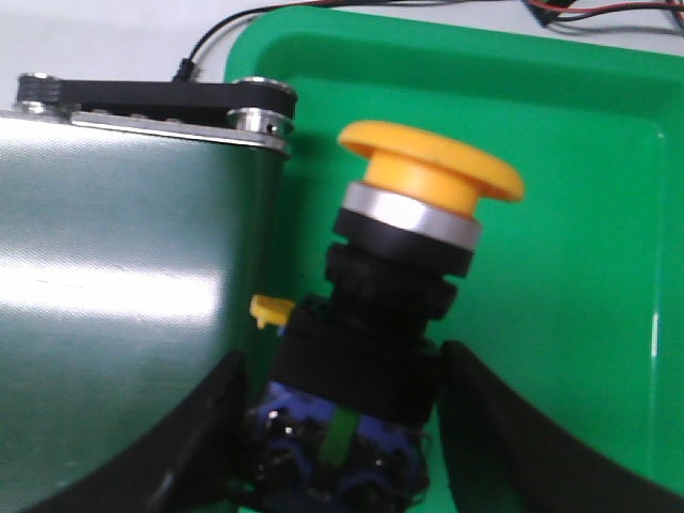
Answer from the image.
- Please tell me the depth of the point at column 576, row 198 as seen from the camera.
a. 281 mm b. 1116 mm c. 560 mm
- a. 281 mm
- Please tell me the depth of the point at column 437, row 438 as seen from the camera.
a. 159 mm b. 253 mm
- b. 253 mm
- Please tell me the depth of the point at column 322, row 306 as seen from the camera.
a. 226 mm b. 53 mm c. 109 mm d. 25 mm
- c. 109 mm
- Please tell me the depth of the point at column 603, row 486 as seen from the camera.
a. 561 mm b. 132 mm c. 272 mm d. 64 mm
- d. 64 mm
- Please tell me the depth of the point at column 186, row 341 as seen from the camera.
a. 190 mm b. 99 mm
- a. 190 mm
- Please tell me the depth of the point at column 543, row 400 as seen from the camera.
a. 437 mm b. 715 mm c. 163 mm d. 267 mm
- d. 267 mm
